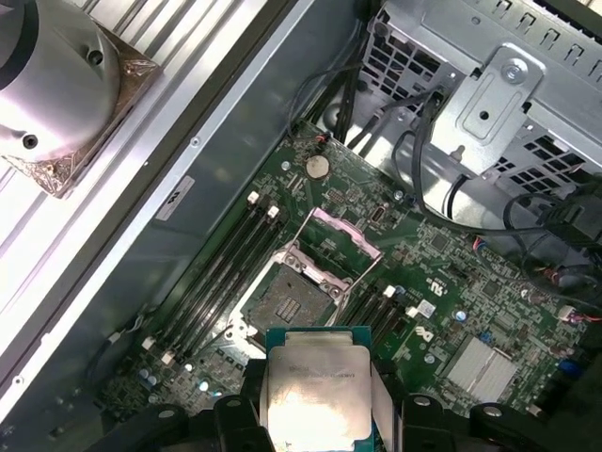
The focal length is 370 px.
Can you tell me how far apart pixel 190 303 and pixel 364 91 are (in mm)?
247

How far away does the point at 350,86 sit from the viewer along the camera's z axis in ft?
1.098

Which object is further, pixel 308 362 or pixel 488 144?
pixel 488 144

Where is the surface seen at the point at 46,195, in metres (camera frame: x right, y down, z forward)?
(-0.240, -0.033, 0.351)

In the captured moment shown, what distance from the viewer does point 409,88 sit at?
304 mm

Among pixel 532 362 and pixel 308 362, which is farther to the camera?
pixel 532 362

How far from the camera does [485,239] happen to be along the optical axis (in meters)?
0.327

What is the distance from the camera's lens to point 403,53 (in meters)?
0.270

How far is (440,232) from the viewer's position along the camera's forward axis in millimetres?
320

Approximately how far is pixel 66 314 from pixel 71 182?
22.0cm

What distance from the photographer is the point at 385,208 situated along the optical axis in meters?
0.320

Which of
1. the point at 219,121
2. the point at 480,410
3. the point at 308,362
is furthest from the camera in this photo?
the point at 219,121

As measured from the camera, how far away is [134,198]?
0.175 m

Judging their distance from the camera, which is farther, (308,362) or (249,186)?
(249,186)

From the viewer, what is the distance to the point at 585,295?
12.15 inches

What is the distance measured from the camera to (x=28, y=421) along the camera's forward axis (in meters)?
0.220

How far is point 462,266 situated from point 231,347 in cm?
20.7

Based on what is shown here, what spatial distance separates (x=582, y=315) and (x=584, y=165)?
0.445 feet

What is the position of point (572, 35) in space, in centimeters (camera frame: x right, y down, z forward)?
(18.1, -12.9, 24.4)

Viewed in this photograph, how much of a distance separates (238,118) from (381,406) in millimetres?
151

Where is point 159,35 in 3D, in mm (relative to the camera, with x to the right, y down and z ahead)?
(-136, -191, 362)

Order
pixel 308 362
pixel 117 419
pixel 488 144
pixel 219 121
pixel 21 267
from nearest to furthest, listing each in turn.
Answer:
pixel 308 362 < pixel 219 121 < pixel 488 144 < pixel 117 419 < pixel 21 267

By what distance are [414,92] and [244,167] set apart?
15.2 centimetres
